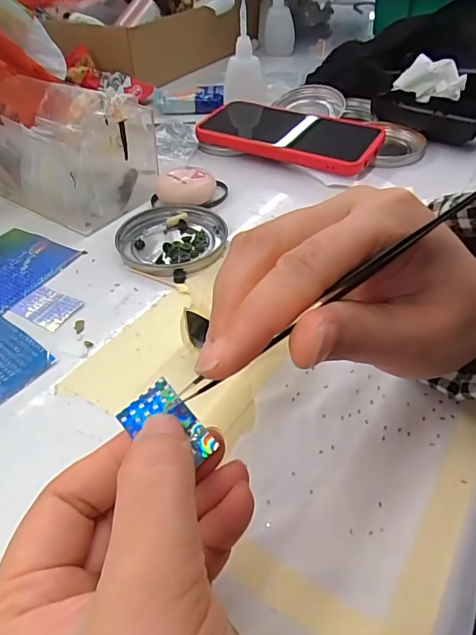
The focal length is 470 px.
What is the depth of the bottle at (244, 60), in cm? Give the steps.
Endpoints: (245, 0), (245, 101)
True span ≈ 10.5 cm
Apparent span = 101 − 0 = 101 px
Depth = focal length × true span ÷ apparent span = 470 × 10.5 ÷ 101 = 48.9 cm
